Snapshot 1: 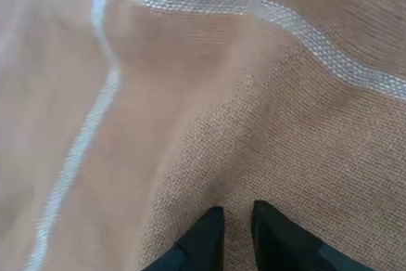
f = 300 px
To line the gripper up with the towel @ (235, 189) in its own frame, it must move 1.3 cm up.
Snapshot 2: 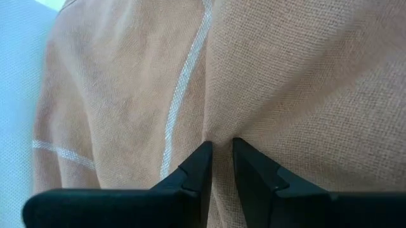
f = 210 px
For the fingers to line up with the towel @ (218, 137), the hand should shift 0.3 cm left.
